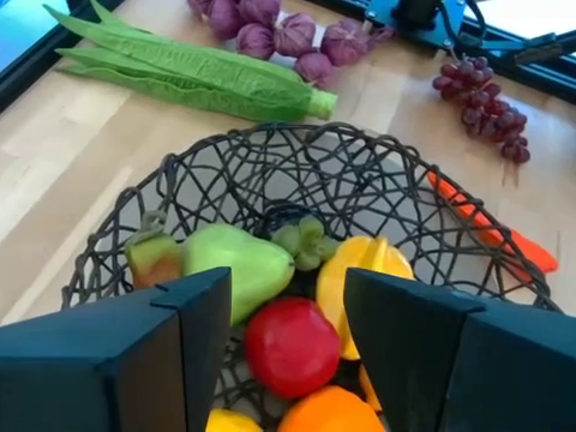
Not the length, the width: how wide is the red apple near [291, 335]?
approx. 2.5 inches
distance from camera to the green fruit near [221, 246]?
approx. 10.9 inches
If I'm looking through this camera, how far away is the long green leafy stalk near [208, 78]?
approx. 16.1 inches
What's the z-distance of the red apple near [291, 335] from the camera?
approx. 10.4 inches
